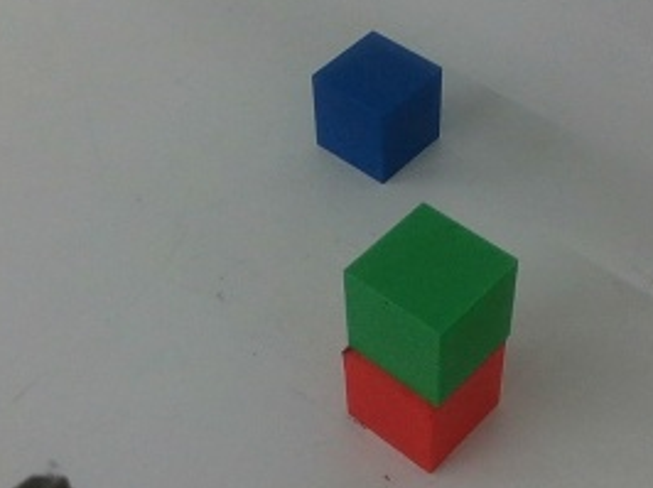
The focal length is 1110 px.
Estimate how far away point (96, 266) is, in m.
0.567
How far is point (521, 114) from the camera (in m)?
0.635
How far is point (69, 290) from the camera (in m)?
0.557
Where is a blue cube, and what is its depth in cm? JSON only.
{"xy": [379, 101], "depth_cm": 56.7}
